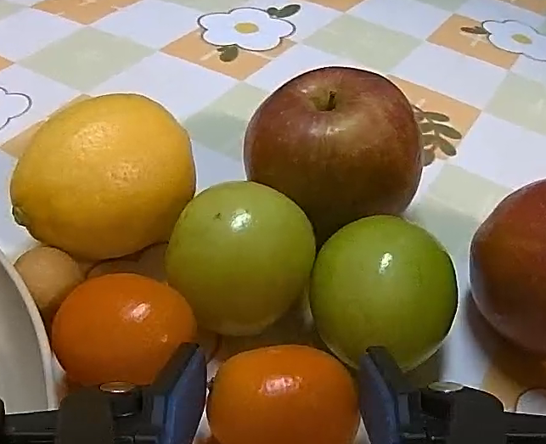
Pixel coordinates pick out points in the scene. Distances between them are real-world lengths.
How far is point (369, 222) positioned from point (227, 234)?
0.140 ft

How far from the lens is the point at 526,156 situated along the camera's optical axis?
0.289 m

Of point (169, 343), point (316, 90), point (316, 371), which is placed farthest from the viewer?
point (316, 90)

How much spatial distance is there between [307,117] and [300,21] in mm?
188

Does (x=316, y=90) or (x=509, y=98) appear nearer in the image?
(x=316, y=90)

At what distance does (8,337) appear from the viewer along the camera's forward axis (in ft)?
0.583

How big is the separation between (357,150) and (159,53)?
6.79 inches

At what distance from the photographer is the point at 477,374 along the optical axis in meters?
0.200

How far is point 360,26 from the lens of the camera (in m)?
0.372

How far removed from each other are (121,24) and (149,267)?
7.88 inches

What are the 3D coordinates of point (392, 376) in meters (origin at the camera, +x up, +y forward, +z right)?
(-0.032, 0.128, 0.025)

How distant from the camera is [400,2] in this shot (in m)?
0.407

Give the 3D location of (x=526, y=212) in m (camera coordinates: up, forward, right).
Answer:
(0.003, 0.186, 0.078)

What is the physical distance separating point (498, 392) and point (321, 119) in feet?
0.351

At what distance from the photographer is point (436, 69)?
0.341 meters

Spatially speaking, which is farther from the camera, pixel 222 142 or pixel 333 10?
pixel 333 10

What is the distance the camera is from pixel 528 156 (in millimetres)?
289

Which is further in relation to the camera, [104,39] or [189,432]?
[104,39]

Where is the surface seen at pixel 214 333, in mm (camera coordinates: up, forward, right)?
(-35, 196, -18)

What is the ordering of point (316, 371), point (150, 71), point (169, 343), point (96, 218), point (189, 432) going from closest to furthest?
point (189, 432) < point (316, 371) < point (169, 343) < point (96, 218) < point (150, 71)

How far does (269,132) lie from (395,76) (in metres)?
0.147

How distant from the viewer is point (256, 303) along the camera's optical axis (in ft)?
0.606

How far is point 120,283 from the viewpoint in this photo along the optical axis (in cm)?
17.5
